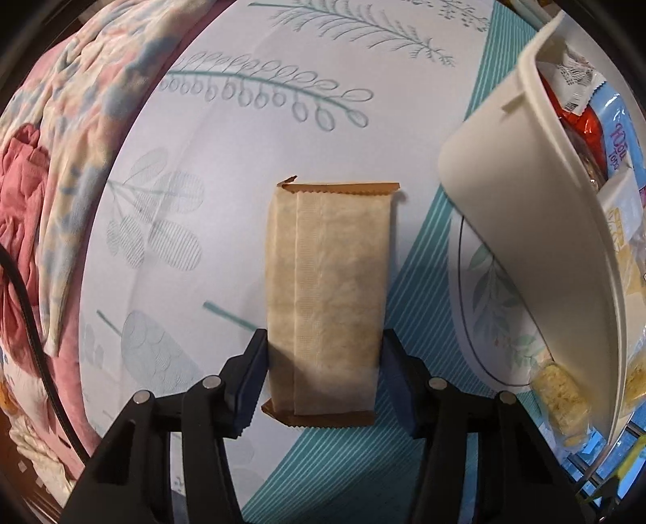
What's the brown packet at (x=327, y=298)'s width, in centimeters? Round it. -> It measures about 5 cm.
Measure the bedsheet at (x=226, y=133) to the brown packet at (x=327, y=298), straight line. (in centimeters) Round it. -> About 9 cm.
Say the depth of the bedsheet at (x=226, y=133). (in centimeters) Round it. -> I'd estimate 10 cm.
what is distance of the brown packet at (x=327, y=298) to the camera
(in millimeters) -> Maybe 91 mm.
